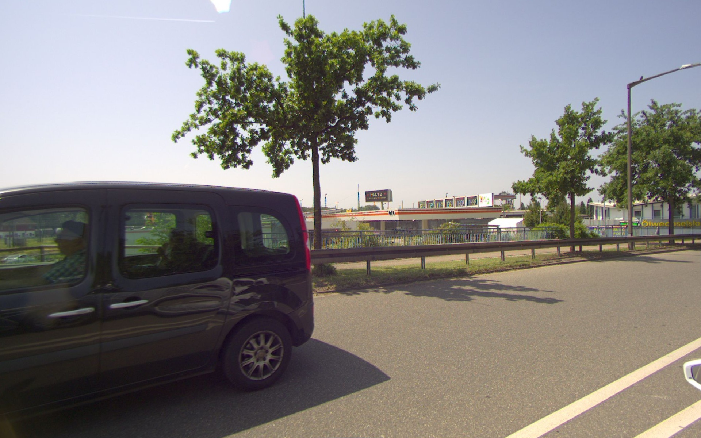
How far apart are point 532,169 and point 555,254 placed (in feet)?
15.8

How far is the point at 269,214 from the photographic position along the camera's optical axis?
10.8 ft

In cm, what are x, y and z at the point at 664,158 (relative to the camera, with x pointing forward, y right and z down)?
(2243, 1943, -377)

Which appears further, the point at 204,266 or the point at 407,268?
the point at 407,268

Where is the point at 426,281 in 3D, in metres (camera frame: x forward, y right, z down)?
(8.65, 1.75, 1.37)

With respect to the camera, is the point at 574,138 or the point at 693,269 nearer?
the point at 693,269

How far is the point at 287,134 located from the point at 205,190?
22.8ft

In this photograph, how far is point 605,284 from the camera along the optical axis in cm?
862

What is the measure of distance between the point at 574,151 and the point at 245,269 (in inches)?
643

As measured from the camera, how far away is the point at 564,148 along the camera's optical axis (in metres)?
16.4

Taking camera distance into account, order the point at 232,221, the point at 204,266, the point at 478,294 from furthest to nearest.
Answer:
the point at 478,294, the point at 232,221, the point at 204,266

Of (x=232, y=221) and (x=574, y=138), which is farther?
(x=574, y=138)

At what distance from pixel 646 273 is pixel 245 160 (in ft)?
38.8

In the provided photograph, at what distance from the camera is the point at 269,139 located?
9.83m

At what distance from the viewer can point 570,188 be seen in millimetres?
15249

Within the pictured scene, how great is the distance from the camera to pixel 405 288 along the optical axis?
7.74m

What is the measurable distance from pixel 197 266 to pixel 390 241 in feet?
6.77

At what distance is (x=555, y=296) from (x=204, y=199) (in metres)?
6.91

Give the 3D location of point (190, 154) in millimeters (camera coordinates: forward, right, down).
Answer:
(9046, -4098, -1616)

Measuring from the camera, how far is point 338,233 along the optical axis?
372 centimetres

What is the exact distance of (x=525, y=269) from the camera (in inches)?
426

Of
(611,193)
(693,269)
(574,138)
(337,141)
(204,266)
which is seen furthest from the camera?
(611,193)

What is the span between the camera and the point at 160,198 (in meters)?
3.34
